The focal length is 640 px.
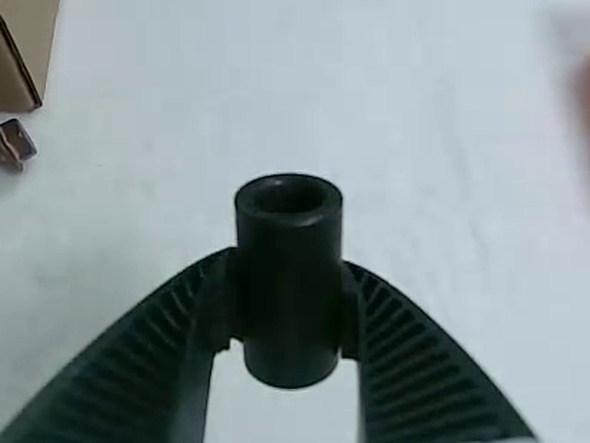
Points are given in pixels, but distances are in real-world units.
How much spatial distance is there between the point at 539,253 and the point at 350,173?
0.074 meters

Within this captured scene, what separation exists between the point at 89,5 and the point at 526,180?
19.5cm

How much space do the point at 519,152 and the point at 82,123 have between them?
17.0 centimetres

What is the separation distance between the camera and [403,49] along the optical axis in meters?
0.271

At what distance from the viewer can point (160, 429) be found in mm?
87

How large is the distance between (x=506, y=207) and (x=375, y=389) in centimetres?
16.0

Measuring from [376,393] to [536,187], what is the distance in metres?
0.172

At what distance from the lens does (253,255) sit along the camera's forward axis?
12.3cm

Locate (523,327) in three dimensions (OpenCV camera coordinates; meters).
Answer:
(0.077, 0.036, 0.218)

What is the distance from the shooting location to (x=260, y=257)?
0.401ft

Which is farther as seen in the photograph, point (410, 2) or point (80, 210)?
point (410, 2)

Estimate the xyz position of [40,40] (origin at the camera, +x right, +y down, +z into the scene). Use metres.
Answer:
(-0.097, -0.069, 0.245)

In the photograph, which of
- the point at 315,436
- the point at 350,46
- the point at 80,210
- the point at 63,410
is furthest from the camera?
the point at 350,46

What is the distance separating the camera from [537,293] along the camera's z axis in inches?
8.80

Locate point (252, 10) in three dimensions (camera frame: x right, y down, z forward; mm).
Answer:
(-19, -92, 277)

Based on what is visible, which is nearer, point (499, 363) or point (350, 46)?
point (499, 363)

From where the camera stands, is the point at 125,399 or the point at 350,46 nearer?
the point at 125,399

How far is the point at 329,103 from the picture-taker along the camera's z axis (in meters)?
0.257

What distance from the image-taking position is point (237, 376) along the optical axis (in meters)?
0.206

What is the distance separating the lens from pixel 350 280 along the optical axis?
0.131 m

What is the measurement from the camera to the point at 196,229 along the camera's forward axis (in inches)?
9.02

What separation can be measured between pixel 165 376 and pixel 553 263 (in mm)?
173

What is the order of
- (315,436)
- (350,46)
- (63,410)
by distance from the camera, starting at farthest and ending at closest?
(350,46)
(315,436)
(63,410)
